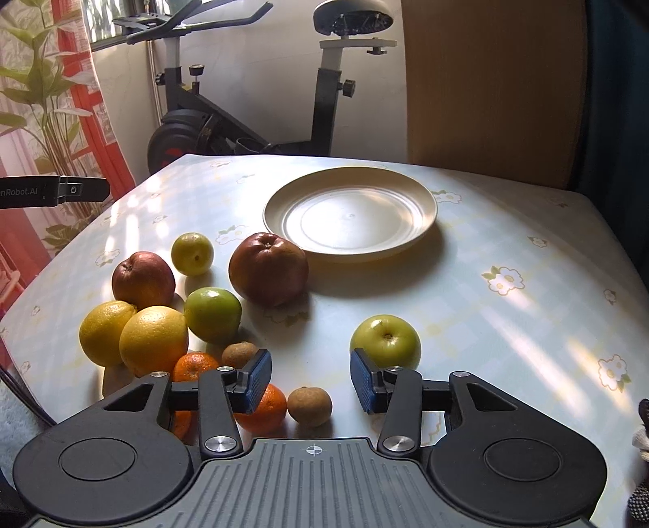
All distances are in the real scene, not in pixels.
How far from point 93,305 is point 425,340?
363 millimetres

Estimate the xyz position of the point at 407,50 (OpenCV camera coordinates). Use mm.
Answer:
(149, -364, 351)

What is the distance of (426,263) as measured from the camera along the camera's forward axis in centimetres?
28.0

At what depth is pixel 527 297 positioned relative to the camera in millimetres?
230

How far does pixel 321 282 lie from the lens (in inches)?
11.06

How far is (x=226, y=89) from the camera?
42.01 inches

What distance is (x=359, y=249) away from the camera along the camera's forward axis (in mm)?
301

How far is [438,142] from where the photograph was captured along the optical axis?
441mm

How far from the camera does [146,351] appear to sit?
0.625 feet

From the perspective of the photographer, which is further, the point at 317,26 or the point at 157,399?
the point at 317,26

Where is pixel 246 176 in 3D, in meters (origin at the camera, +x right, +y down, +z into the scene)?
(-0.110, -0.184, 0.488)

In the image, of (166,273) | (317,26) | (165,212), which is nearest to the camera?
(166,273)

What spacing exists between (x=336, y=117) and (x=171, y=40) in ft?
2.25

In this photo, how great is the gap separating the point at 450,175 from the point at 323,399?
400 millimetres

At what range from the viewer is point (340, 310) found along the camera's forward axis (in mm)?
254

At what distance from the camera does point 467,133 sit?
0.41 metres

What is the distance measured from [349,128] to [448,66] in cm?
74.2

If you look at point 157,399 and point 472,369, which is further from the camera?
point 472,369

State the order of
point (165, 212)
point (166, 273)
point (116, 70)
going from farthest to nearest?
point (116, 70)
point (165, 212)
point (166, 273)

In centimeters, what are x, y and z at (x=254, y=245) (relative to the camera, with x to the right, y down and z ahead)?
(-4.5, -3.1, 23.9)

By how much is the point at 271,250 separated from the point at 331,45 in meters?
0.71

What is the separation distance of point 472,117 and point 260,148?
571 mm

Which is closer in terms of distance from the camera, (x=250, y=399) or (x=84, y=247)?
(x=250, y=399)
